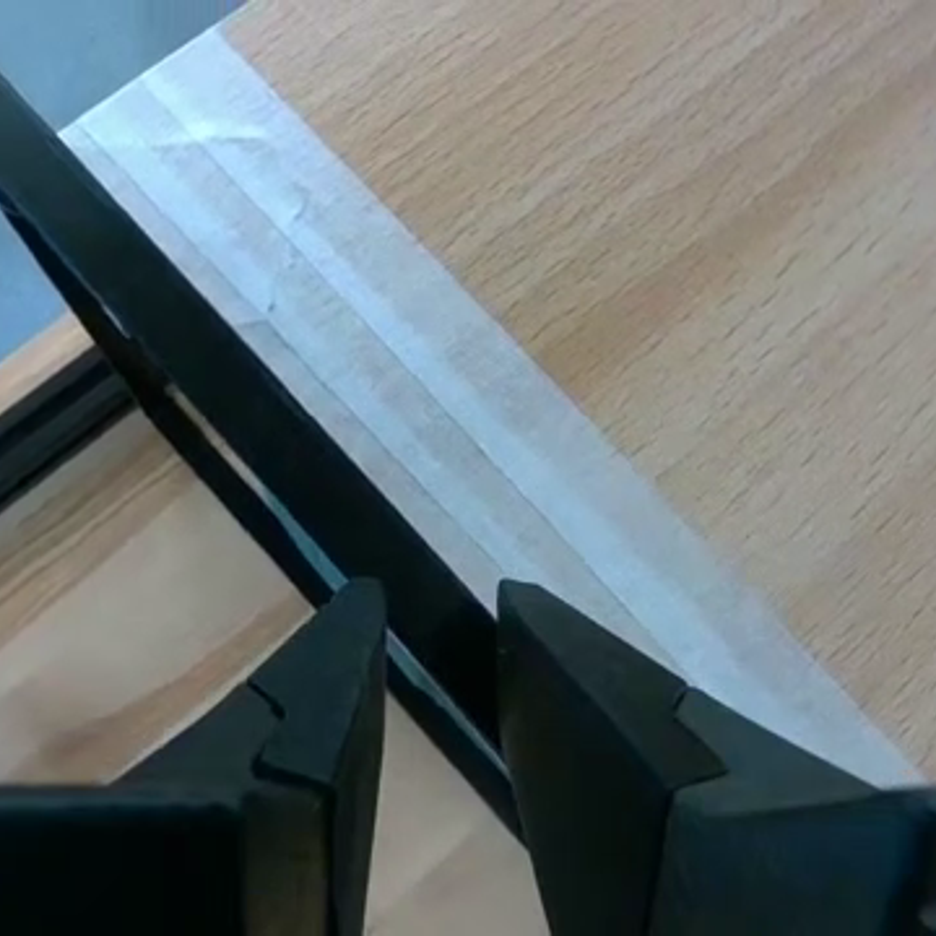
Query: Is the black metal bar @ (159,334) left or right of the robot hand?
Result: left
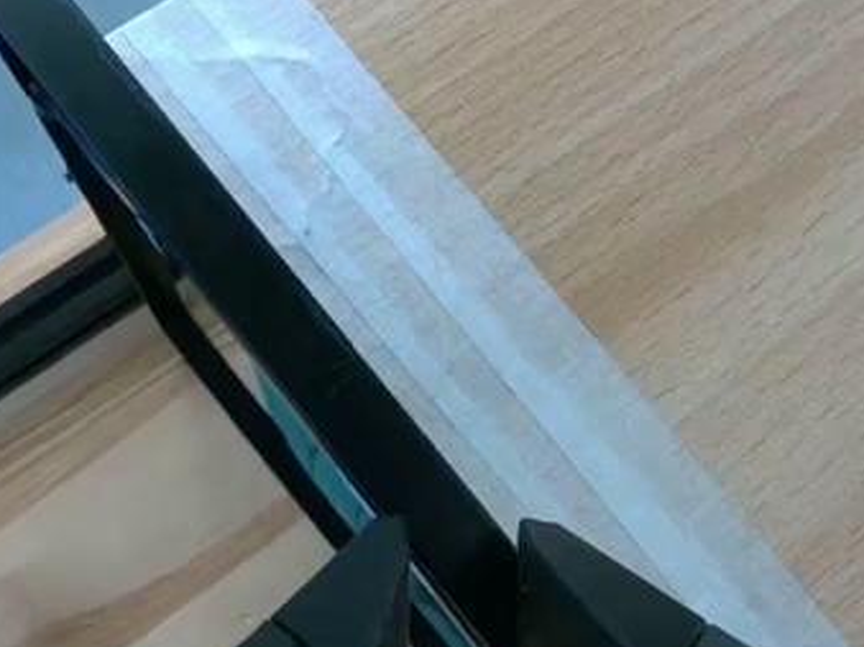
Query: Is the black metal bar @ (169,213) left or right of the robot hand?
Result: left
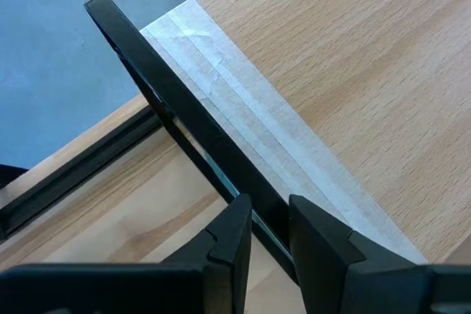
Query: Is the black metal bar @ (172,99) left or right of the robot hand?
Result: left
